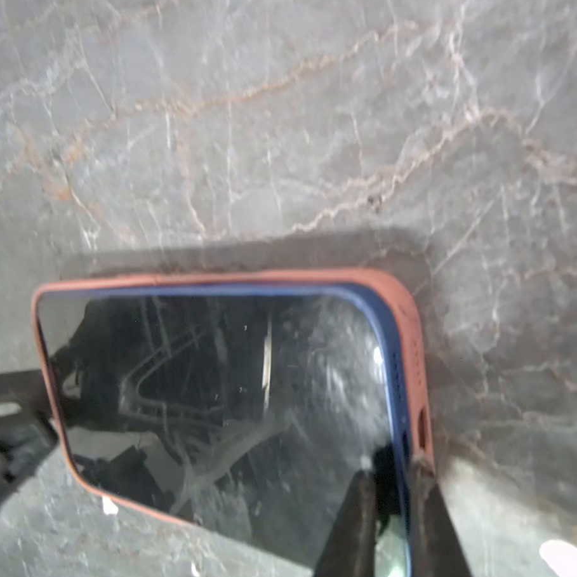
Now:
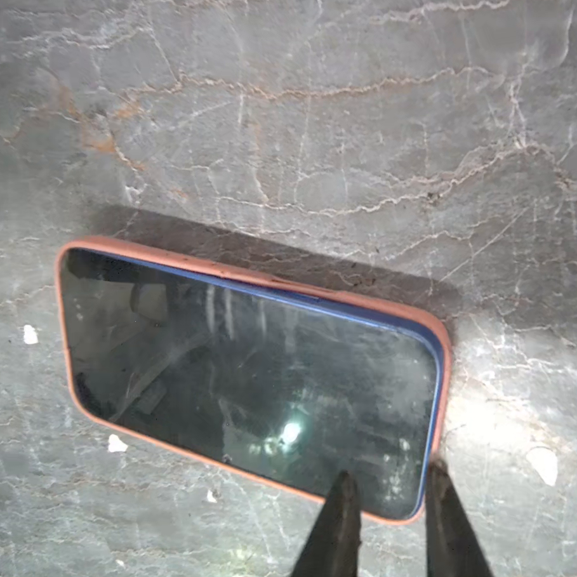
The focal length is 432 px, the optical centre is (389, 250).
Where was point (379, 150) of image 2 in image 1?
[308, 153]
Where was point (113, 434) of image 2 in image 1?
[103, 496]
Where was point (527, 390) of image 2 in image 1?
[528, 457]
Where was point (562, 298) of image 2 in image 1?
[558, 324]
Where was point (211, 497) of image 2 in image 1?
[194, 571]
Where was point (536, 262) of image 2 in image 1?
[516, 275]
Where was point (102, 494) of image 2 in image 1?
[104, 558]
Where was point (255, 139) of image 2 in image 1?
[185, 162]
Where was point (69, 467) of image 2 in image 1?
[75, 527]
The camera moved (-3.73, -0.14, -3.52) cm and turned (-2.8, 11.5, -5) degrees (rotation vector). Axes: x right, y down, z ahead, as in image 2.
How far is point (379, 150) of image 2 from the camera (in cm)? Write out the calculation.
Same point in image 1: (308, 153)
Lens distortion: small, but non-square pixels can throw off triangulation
Depth by eye ≈ 13.9 cm
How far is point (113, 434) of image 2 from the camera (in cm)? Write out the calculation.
Same point in image 1: (103, 496)
Lens distortion: small, but non-square pixels can throw off triangulation
Depth by eye ≈ 19.0 cm
